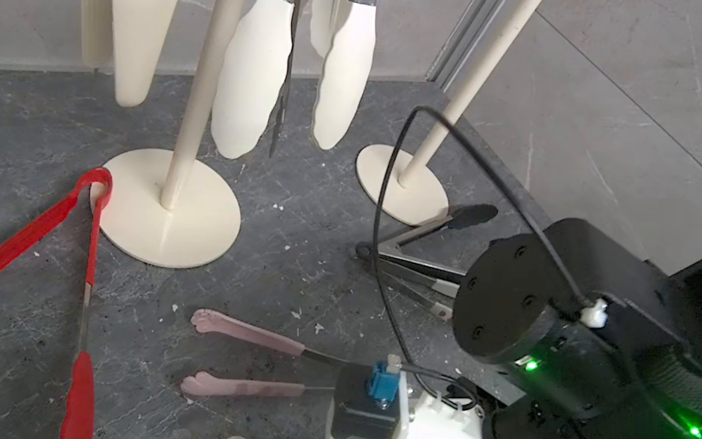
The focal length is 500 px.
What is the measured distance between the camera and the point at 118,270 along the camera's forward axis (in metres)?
0.409

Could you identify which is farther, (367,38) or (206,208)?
(206,208)

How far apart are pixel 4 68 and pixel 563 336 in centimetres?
56.5

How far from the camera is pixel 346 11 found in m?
0.329

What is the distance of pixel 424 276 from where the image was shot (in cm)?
57.5

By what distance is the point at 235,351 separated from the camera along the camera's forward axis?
414 millimetres

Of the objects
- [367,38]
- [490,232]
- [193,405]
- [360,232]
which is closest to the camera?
[367,38]

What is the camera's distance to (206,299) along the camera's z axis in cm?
43.1

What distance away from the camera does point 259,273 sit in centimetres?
47.6

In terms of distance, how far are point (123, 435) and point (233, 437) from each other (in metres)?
0.078

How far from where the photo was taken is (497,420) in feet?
0.893

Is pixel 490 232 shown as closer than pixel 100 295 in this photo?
No

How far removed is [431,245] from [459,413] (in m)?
0.368

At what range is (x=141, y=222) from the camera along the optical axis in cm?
44.4

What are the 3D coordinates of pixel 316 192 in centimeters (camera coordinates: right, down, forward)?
(-4.2, -2.9, 59.1)

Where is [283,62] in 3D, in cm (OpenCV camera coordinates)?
(-4.4, -9.4, 32.3)

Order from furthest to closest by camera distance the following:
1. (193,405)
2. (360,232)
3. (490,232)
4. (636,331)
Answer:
(490,232)
(360,232)
(193,405)
(636,331)

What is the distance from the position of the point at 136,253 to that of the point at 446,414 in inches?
11.56

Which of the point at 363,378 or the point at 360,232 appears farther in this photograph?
the point at 360,232

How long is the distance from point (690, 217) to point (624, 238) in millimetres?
91

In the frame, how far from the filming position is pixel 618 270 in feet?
0.689

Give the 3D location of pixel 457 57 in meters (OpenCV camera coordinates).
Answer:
(0.188, -0.270, 0.926)

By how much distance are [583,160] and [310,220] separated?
496mm
